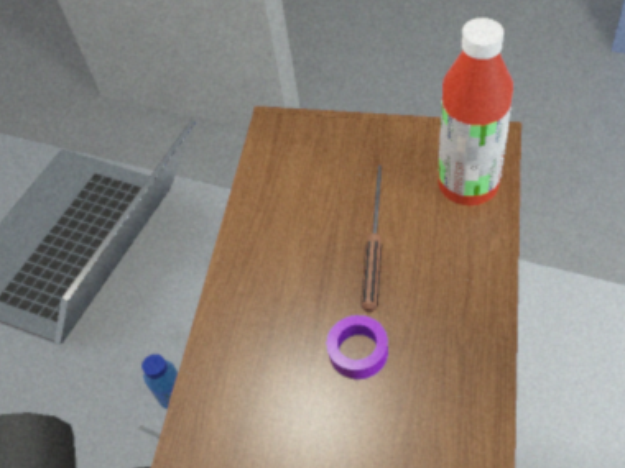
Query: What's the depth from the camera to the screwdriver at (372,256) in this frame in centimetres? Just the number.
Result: 65
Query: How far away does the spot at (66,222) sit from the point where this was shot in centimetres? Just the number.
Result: 126
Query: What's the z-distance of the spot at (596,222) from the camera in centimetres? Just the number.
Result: 204
